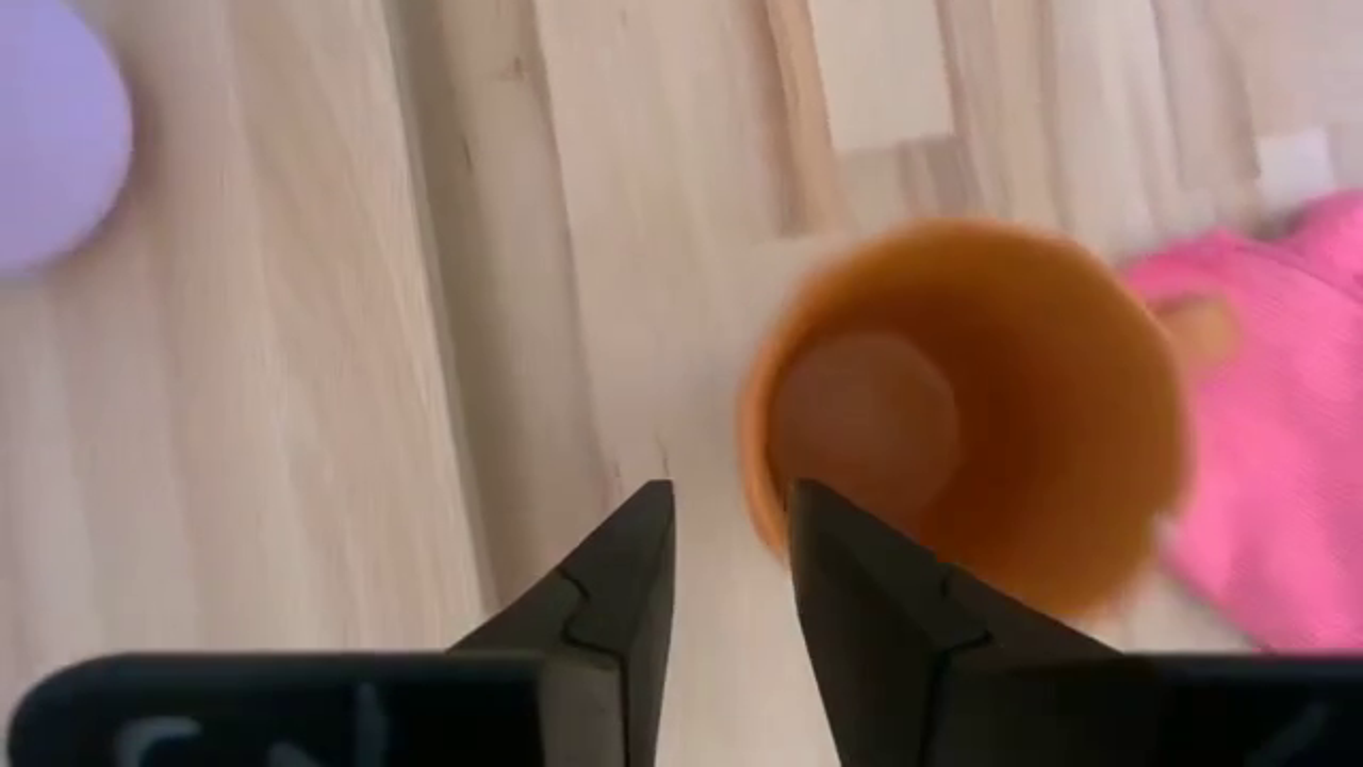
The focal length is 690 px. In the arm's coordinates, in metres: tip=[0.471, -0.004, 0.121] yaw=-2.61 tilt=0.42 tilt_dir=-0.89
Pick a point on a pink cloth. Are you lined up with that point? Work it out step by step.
Pink cloth: pixel (1266, 546)
Spot straight below the gripper: (731, 464)
Error right in the image: about 0.163 m
Error up in the image: about -0.023 m
Image right, in the arm's axes = (cos(yaw), sin(yaw)) = (cos(-2.61), sin(-2.61)) = (-0.862, -0.507)
Image up, in the arm's axes = (-sin(yaw), cos(yaw)) = (0.507, -0.862)
Move = error right * image right + error up * image up = 0.163 * (-0.862, -0.507) + (-0.023) * (0.507, -0.862) = (-0.152, -0.063) m
Goal = tip + move = (0.471, -0.004) + (-0.152, -0.063) = (0.319, -0.067) m
Length of the move = sqrt((-0.152)^2 + (-0.063)^2) = 0.165 m
Lined up (within 0.02 m)? 0.165 >= 0.02, so no
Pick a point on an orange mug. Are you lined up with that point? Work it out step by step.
Orange mug: pixel (963, 390)
Spot straight below the gripper: (731, 464)
Error right in the image: about 0.073 m
Error up in the image: about 0.025 m
Image right, in the arm's axes = (cos(yaw), sin(yaw)) = (cos(-2.61), sin(-2.61)) = (-0.862, -0.507)
Image up, in the arm's axes = (-sin(yaw), cos(yaw)) = (0.507, -0.862)
Move = error right * image right + error up * image up = 0.073 * (-0.862, -0.507) + 0.025 * (0.507, -0.862) = (-0.050, -0.059) m
Goal = tip + move = (0.471, -0.004) + (-0.050, -0.059) = (0.421, -0.063) m
Length of the move = sqrt((-0.050)^2 + (-0.059)^2) = 0.077 m
Lined up (within 0.02 m)? 0.077 >= 0.02, so no
